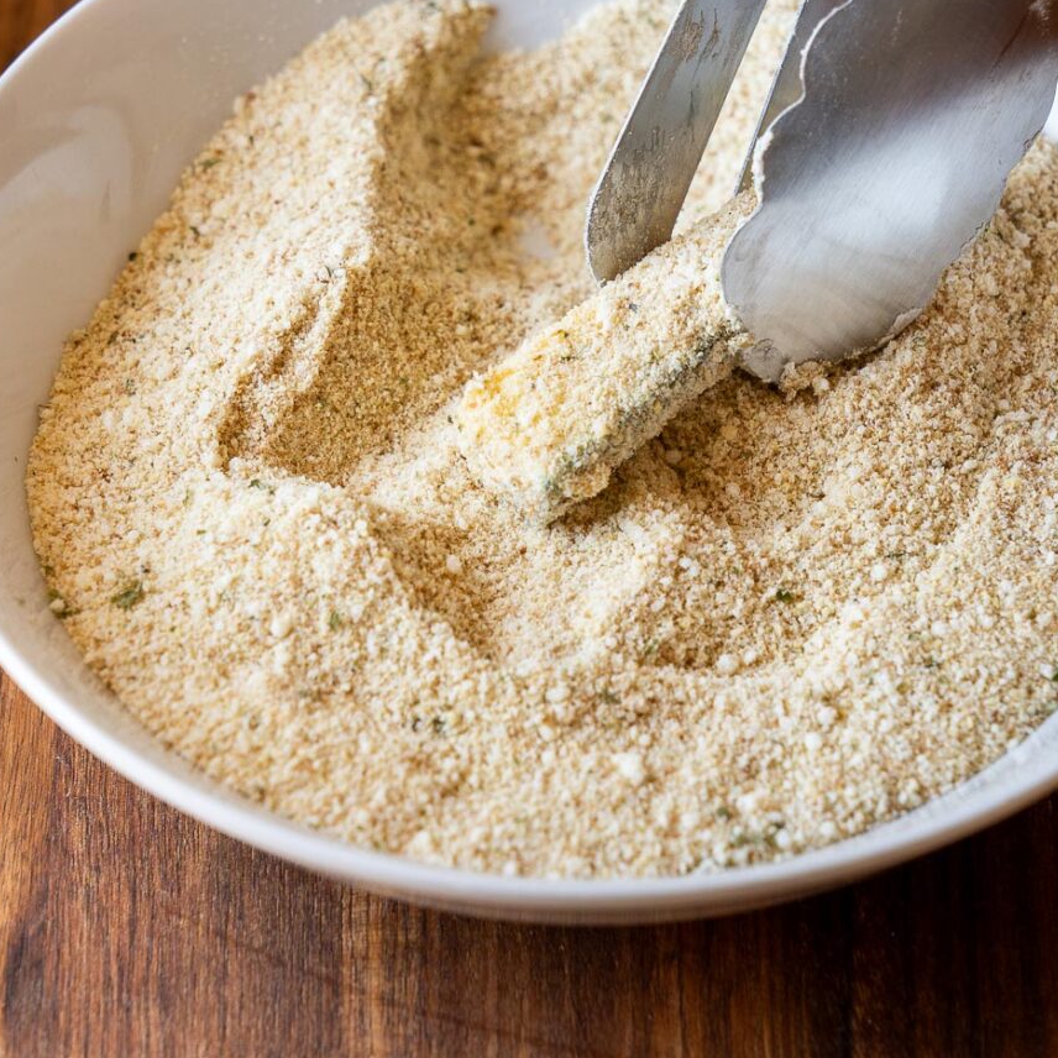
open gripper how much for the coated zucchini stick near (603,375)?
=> 21 millimetres
